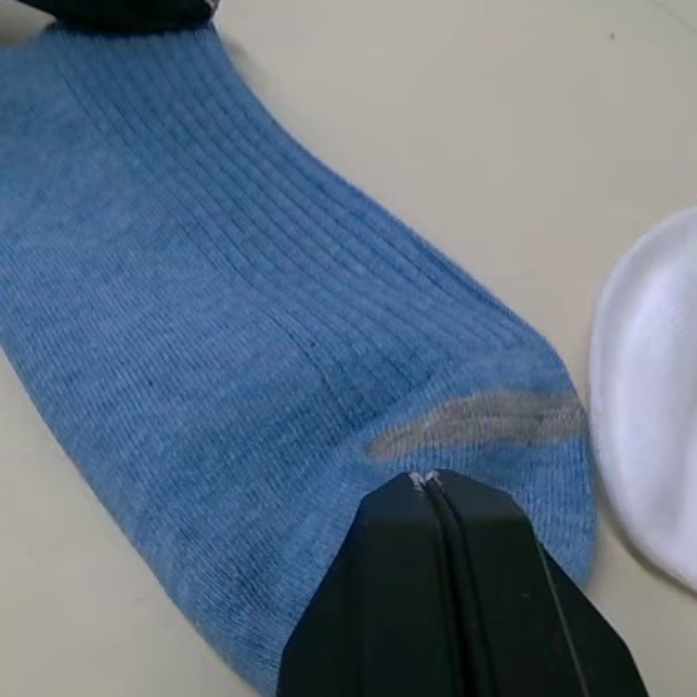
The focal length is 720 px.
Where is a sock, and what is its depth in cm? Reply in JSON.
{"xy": [236, 342], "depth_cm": 12.9}
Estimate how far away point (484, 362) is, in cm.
12.6
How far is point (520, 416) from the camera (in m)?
0.12
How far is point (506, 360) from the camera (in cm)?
12.7
